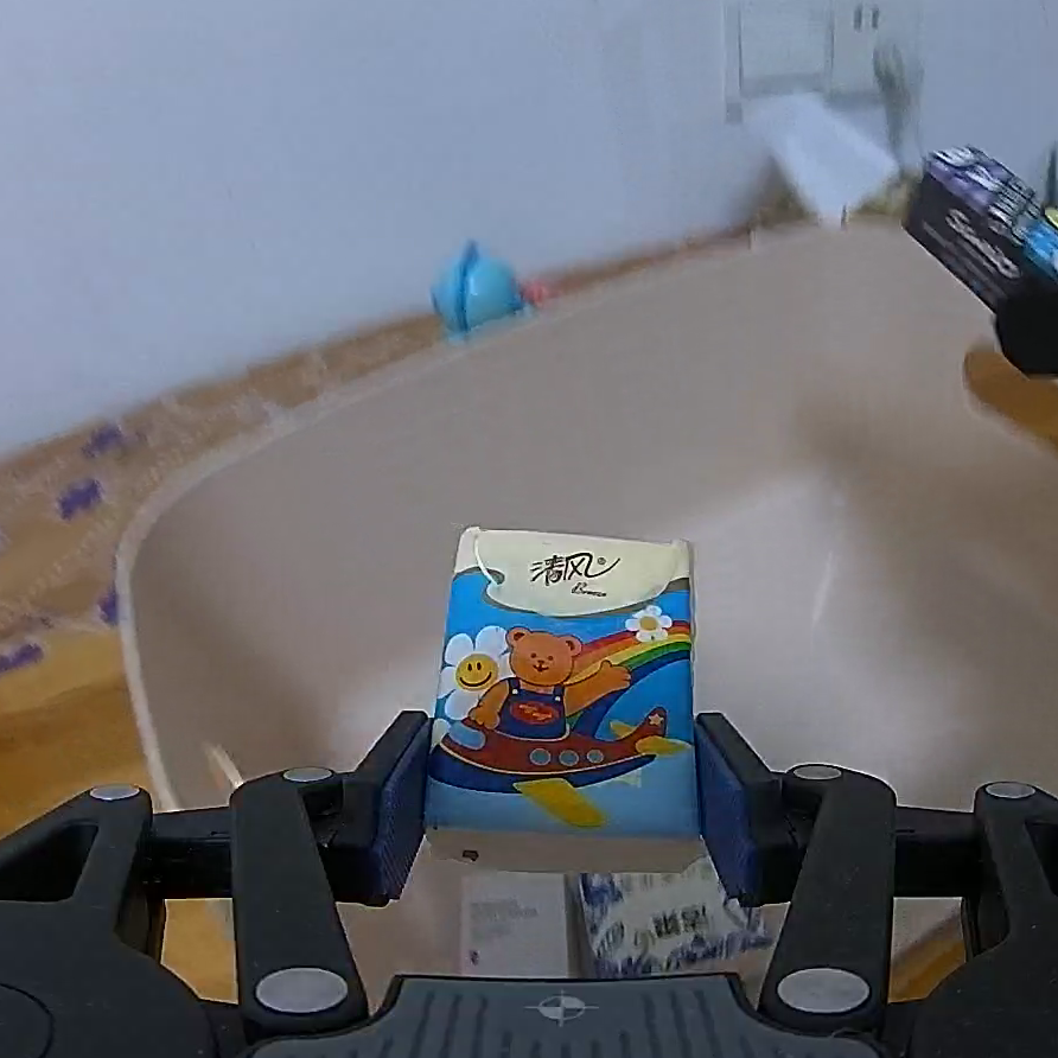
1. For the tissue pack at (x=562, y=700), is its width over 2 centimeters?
Yes.
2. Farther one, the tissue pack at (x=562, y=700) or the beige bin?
beige bin
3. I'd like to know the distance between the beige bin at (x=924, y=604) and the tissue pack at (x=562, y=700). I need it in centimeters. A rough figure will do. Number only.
23
